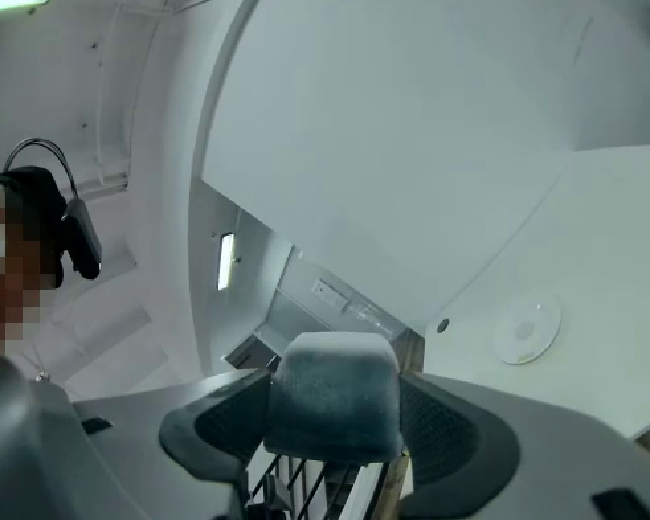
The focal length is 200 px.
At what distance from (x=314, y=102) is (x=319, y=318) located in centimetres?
417.1

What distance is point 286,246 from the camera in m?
3.833

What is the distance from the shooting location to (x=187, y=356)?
9.085 ft

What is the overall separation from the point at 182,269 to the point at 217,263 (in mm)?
1830

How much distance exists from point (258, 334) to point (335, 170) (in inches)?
206.69

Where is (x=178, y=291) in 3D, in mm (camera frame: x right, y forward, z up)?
(-1471, 1745, -295)

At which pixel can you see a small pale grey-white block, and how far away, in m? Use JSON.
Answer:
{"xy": [334, 396], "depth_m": 0.076}

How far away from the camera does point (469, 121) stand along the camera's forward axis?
44.7cm

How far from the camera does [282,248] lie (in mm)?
3865

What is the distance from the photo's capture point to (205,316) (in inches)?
80.88

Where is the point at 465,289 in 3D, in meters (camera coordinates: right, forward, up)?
(0.507, 0.621, -0.100)

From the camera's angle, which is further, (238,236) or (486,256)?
(238,236)

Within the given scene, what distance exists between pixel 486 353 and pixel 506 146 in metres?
0.588

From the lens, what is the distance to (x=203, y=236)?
4.565 ft

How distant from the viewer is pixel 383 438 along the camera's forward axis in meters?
0.065

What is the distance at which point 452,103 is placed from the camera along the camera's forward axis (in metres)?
0.452

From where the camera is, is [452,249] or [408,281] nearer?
[452,249]

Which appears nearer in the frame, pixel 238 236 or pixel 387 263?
pixel 387 263
